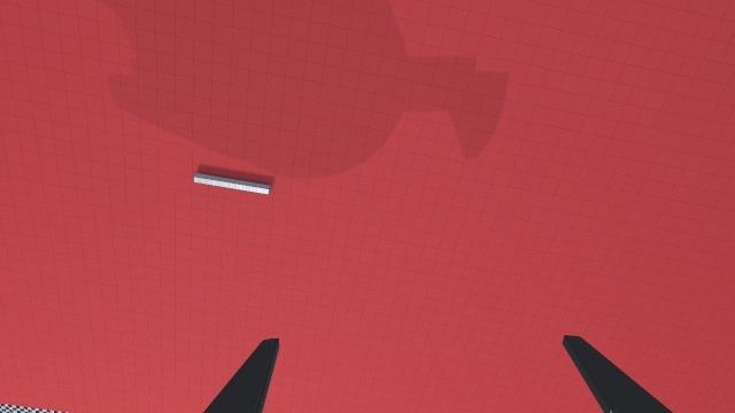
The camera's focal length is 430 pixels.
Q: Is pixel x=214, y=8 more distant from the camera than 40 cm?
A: No.
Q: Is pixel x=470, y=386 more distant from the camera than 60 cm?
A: No.
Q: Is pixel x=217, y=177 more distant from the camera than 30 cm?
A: No.
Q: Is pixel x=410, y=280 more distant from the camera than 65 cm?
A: No.
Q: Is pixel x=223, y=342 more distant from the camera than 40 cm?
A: No.
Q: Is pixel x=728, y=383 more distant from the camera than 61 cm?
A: No.
